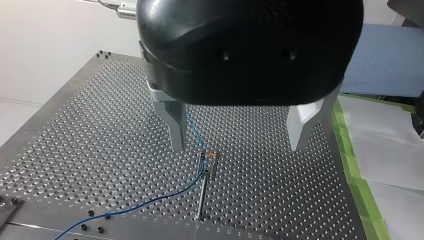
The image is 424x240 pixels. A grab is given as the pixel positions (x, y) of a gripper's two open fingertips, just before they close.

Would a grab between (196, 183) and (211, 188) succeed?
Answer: Yes

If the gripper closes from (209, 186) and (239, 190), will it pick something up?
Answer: No

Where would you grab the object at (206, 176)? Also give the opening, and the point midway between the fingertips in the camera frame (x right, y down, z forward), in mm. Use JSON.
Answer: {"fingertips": [[196, 184], [213, 186]], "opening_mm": 32, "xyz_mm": [-19, 102, 551]}

